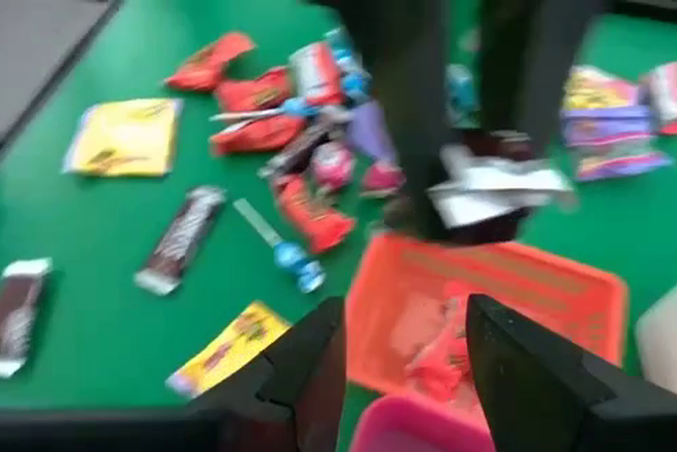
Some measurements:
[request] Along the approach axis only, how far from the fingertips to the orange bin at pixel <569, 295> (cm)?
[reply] 16.3
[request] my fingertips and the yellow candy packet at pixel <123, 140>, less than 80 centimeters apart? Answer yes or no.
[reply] Yes
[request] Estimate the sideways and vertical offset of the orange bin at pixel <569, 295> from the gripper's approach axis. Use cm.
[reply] right: 12.4, down: 7.4
